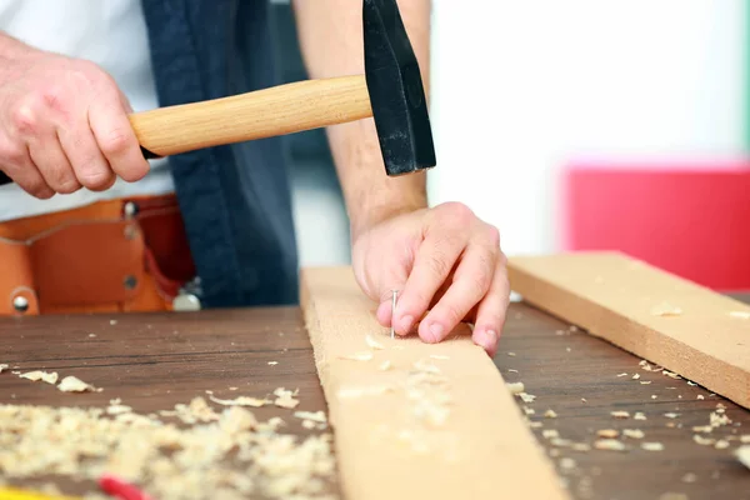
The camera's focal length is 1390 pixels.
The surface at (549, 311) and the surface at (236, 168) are 31.3 cm apart.
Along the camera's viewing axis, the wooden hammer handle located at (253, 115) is 100.8 cm out.
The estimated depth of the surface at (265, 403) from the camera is 89.0 cm.
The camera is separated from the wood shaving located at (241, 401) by 88.7 cm.
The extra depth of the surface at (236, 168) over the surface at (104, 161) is 23.4 cm.
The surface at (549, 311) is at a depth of 116.8 cm.
